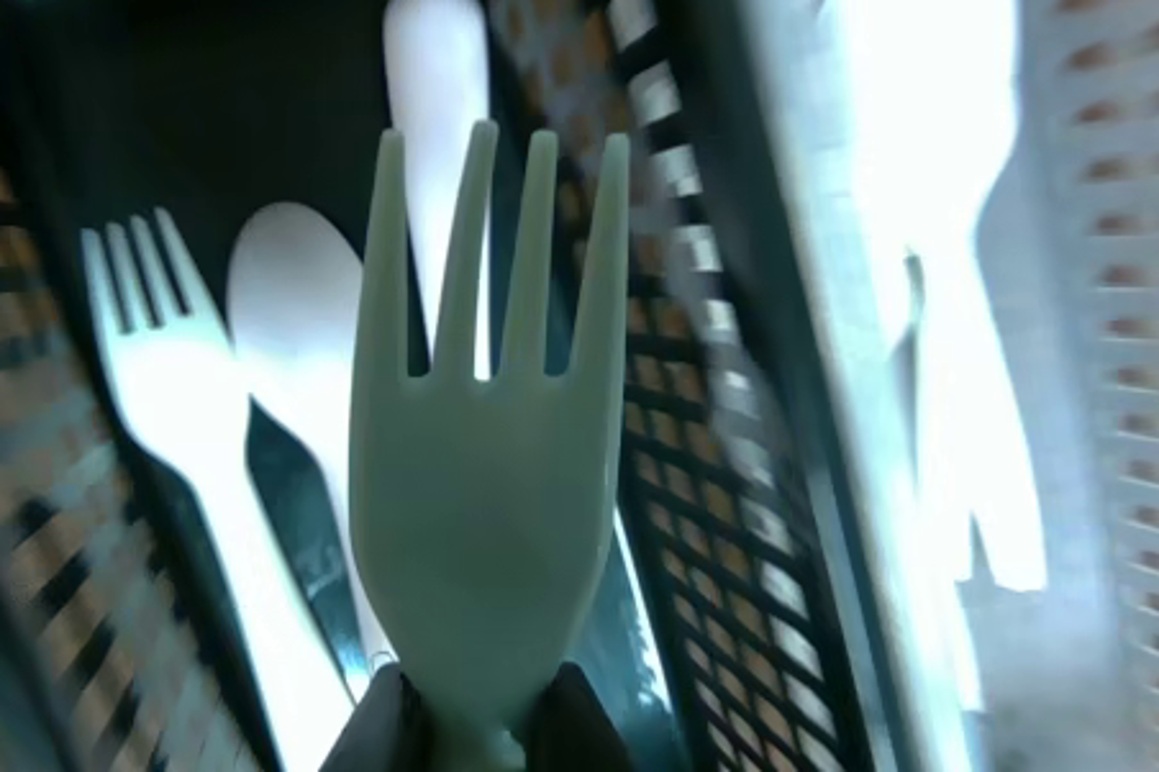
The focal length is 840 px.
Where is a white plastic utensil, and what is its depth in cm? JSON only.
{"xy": [293, 270], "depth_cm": 17.9}
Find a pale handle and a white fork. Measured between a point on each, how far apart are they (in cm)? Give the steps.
Pale handle: pixel (298, 678), depth: about 19.5 cm
White fork: pixel (167, 360), depth: about 17.7 cm
Offset across the image: about 7.7 cm
Depth offset = 19.5 - 17.7 = 1.8 cm
Distance = sqrt(offset across the image^2 + depth offset^2) = sqrt(7.7^2 + 1.8^2) = 7.9 cm
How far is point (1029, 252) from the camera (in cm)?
21.9
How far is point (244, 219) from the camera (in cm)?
17.7
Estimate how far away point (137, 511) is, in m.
0.17
